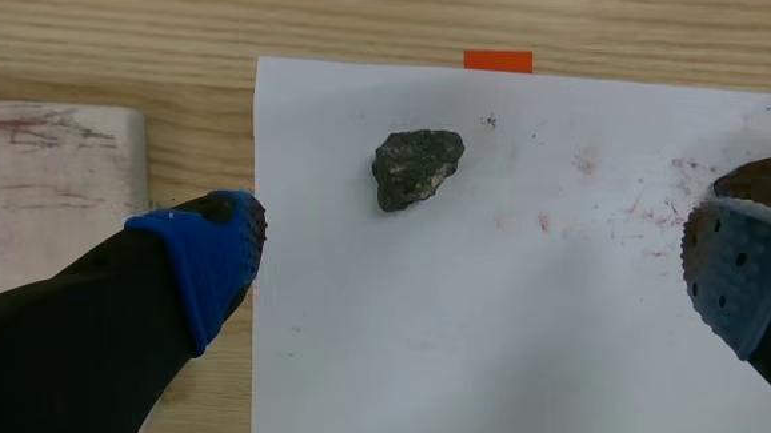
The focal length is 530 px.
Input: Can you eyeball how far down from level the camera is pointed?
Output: 78°.
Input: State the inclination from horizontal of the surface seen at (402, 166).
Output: 7°.
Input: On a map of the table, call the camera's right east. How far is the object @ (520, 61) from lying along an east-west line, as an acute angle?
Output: 2°.
